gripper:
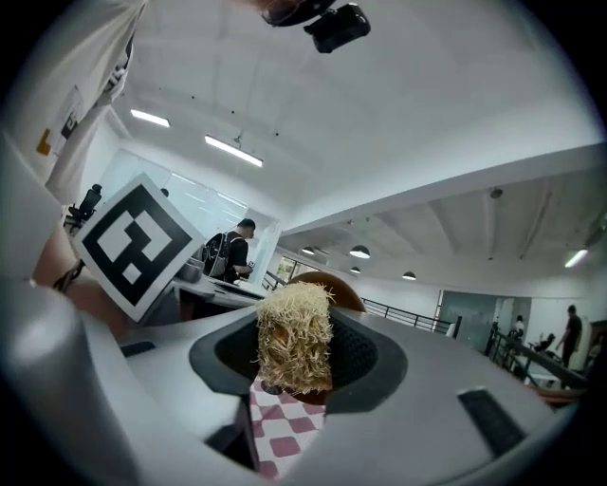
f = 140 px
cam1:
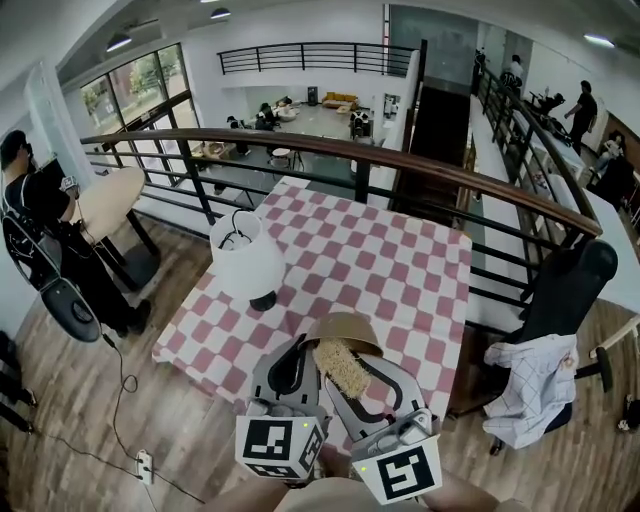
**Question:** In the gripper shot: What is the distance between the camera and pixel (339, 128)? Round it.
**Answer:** 2.2m, roughly.

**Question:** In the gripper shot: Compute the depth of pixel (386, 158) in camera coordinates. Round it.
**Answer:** Estimated at 1.4m.

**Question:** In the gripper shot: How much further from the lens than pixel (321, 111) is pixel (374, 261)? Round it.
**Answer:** 5.1m behind.

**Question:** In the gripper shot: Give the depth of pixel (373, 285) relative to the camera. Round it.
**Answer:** The depth is 6.7m.

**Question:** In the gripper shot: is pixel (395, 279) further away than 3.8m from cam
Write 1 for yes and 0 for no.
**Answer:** 1

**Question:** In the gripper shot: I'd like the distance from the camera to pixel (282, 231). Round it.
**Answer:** Its depth is about 3.9m.

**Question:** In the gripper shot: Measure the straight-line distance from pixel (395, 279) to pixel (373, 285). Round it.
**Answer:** It comes to 1.2m.

